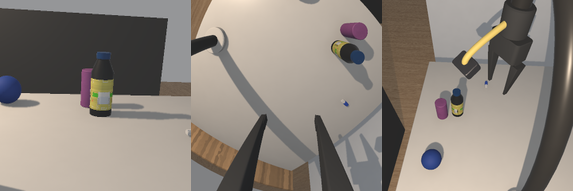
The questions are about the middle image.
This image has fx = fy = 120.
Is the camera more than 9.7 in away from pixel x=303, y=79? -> yes
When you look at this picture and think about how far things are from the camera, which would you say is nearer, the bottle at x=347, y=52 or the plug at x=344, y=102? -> bottle
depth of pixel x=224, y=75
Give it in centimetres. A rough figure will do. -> 41
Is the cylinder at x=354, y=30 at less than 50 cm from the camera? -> yes
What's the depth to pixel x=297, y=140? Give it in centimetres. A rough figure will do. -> 56
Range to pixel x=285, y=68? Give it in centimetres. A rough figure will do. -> 38
